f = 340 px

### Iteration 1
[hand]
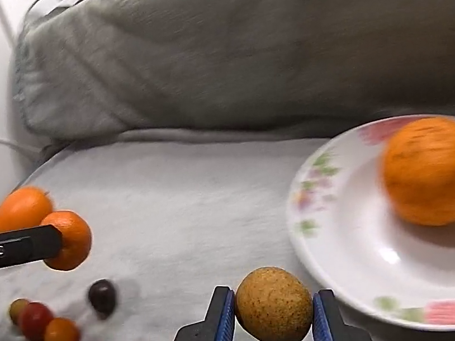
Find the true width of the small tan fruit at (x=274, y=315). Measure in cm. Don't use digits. three centimetres
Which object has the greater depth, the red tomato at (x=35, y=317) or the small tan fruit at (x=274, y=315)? the red tomato

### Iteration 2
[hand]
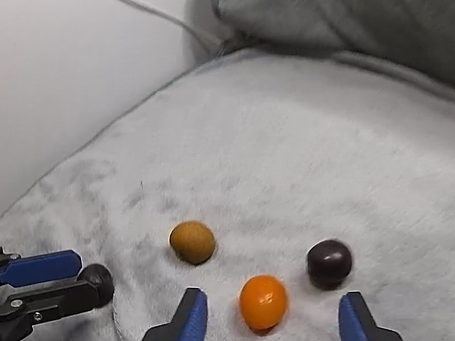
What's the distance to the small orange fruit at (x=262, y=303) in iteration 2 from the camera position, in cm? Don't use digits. sixteen centimetres
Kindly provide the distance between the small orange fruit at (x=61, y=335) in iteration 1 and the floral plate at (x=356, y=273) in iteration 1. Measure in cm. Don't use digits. twenty centimetres
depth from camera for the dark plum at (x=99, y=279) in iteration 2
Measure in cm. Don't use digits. nineteen centimetres
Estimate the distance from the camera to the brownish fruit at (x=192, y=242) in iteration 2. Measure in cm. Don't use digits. twenty centimetres
